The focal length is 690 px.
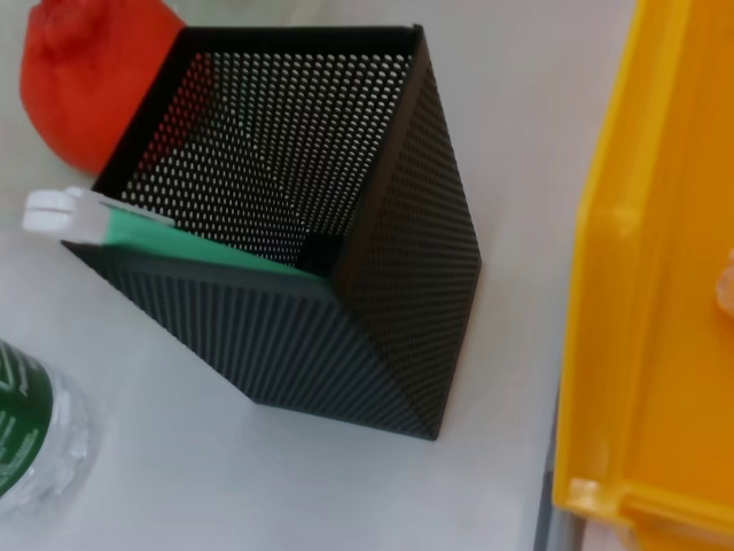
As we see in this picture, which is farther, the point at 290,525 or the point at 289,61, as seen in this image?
the point at 290,525

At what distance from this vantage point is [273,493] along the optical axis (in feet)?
0.767

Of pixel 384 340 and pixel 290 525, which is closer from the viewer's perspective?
pixel 384 340

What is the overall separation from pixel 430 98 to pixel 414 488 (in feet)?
0.399

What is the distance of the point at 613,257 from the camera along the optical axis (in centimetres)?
12.2

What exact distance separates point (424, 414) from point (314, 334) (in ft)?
0.191

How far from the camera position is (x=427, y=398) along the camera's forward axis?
0.688 feet

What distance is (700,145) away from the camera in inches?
9.96

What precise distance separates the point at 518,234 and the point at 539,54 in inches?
3.54

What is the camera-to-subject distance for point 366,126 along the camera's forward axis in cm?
20.3

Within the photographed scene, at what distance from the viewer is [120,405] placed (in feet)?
0.879

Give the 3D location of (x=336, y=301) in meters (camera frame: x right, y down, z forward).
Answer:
(-0.008, 0.005, 0.146)

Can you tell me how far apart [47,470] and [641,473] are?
193mm

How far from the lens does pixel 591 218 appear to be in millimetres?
118

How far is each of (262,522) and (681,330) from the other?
0.149 m

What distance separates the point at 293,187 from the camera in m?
0.245

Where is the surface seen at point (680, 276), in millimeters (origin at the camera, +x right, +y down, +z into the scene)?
(101, 0, 232)

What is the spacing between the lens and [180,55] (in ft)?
0.627

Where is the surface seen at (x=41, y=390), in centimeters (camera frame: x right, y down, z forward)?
(-11.3, 3.9, 23.9)

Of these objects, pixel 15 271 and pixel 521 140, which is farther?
pixel 15 271

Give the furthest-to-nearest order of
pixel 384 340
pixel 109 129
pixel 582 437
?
pixel 109 129
pixel 384 340
pixel 582 437

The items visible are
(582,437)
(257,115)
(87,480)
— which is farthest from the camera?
(87,480)

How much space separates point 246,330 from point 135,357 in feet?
0.384
